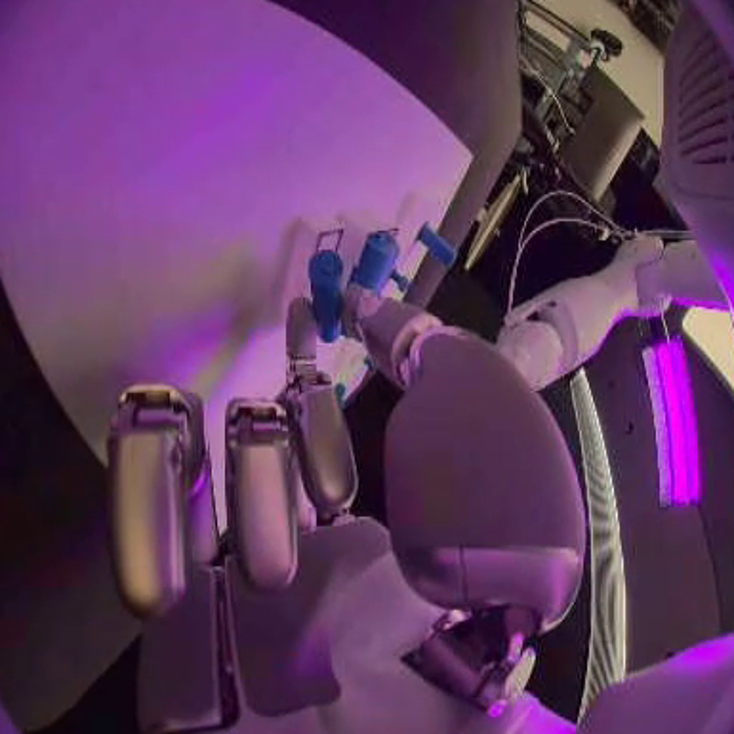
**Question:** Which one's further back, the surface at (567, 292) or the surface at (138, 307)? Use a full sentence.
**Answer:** Out of the surface at (567, 292) and the surface at (138, 307), the one further from the camera is the surface at (567, 292).

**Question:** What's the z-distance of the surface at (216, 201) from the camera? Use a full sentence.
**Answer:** The surface at (216, 201) sits 6.9 cm from the camera.

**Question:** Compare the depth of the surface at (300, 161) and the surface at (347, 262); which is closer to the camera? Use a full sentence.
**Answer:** Comparing how far the surface at (300, 161) and the surface at (347, 262) are from the camera, the nearer is the surface at (300, 161).

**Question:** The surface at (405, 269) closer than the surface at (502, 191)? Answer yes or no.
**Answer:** yes

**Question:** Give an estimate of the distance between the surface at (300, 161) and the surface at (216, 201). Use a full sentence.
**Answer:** The straight-line distance between the surface at (300, 161) and the surface at (216, 201) is 3.7 cm.

